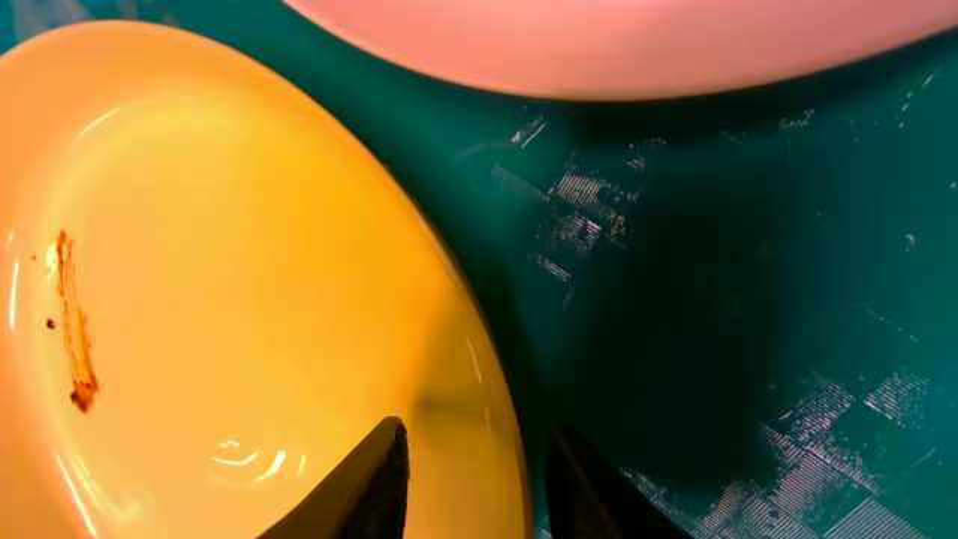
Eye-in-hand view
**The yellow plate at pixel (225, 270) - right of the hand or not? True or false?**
false

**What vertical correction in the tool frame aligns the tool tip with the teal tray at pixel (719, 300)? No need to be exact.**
Move the gripper 0.03m up.

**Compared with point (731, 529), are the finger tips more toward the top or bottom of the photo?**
The finger tips are closer to the top edge than point (731, 529).

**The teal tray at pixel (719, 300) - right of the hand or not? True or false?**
true

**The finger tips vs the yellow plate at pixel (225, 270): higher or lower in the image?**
In the image, the finger tips appear lower than the yellow plate at pixel (225, 270).

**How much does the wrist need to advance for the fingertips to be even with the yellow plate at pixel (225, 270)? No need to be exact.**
Close to 0.04m.

